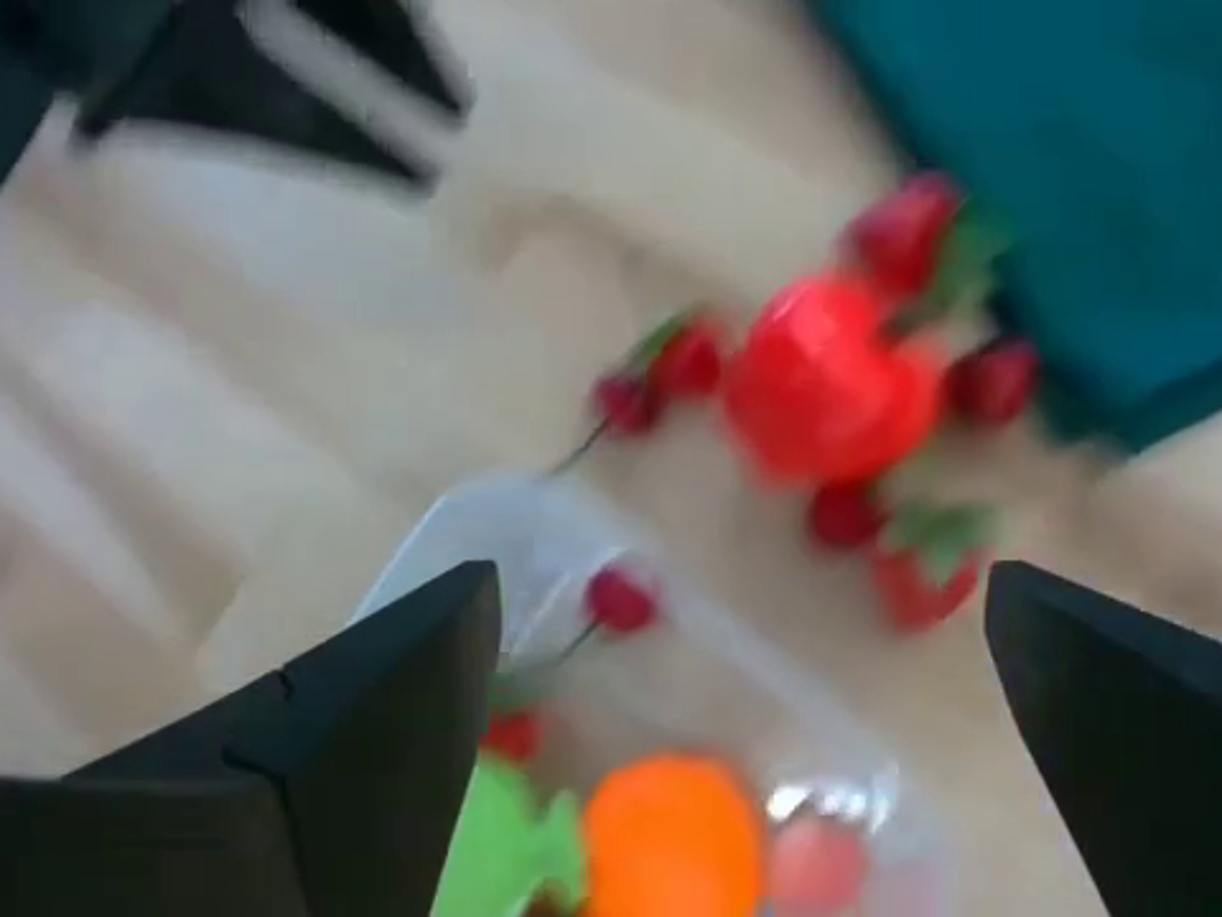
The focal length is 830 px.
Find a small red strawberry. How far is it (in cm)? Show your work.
Location: (989, 383)
Edges: (991, 345), (991, 426)
Size in the image = 426 - 345 = 81 px
Physical size ≈ 2.3 cm
Depth = focal length * physical size / size in the image = 830 * 2.3 / 81 = 23.6 cm
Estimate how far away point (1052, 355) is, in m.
0.232
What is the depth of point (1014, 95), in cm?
25.3
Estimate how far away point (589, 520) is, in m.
0.271
